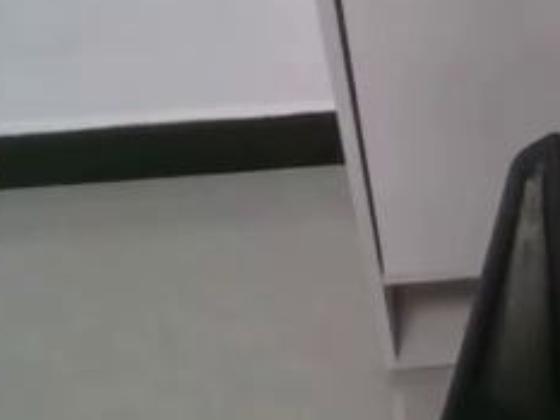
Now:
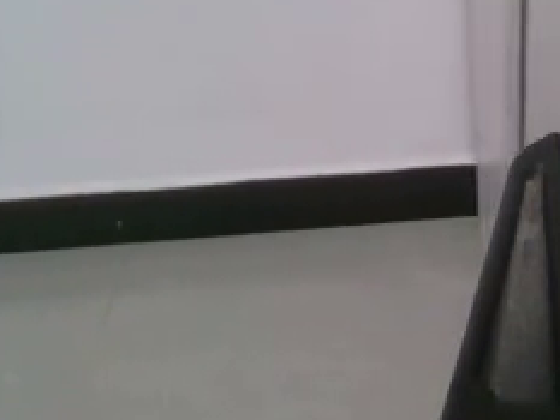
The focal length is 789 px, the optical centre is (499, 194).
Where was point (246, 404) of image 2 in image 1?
[108, 367]
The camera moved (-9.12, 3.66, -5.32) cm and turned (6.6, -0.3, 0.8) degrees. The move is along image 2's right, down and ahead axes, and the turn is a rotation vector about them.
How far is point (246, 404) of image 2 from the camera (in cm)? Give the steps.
Match in image 1: (108, 367)
Lens distortion: small
Without the rotation = (108, 367) rotated by (-6.6, 0.3, -0.8) degrees = (103, 470)
Parallax in x = 103 − 246 = -143 px
Pixels from centre = 103 − 499 = -396 px
Depth = (focal length × move right − pixels from centre × move ahead) / parallax = (789 × (-9.12) − (-396) × (-5.32)) / (-143) = (-7195.68 − 2106.72) / (-143) = -9302.4 / (-143) = 65.1 cm
